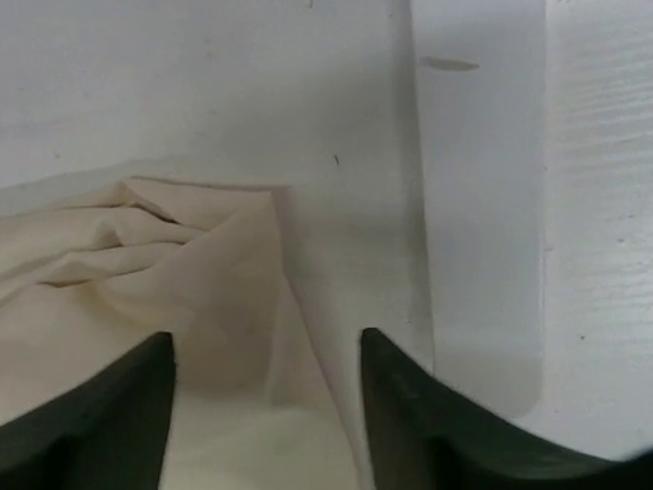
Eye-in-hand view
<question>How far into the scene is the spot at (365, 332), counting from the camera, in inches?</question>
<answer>5.6in</answer>
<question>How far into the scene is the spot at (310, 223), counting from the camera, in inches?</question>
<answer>7.3in</answer>
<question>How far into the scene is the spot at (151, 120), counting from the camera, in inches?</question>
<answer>7.4in</answer>
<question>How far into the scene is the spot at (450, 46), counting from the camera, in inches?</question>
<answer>5.6in</answer>
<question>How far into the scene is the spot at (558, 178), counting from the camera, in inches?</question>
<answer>6.4in</answer>
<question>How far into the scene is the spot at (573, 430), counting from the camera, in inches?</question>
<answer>7.3in</answer>
